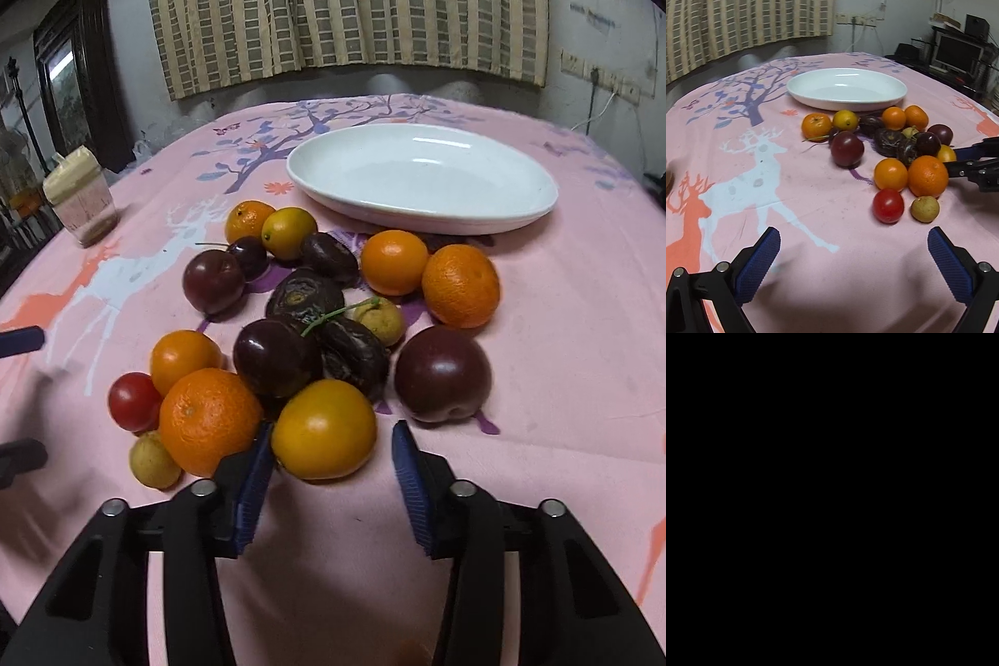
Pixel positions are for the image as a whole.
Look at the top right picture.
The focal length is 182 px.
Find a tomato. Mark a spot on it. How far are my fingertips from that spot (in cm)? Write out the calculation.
Where the fingertips would meet: pixel (852, 226), depth ≈ 13.1 cm
Tomato: pixel (887, 206), depth ≈ 15.3 cm
Ahead = object depth - fingertip depth = 15.3 - 13.1 = 2.2 cm
Right of the fingertips ≈ 3.0 cm
Down from the fingertips ≈ -1.1 cm
Straight-line distance = √(ahead² + right² + down²) = √(2.2² + 3.0² + (-1.1)²) = 3.9 cm
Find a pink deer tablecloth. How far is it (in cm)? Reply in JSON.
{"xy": [808, 196], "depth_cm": 18.0}
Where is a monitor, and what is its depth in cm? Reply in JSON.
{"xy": [958, 53], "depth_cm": 105.1}
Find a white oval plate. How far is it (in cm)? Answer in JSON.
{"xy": [846, 88], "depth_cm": 38.2}
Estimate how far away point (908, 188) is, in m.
0.191
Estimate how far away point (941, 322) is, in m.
0.098
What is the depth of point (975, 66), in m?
0.911
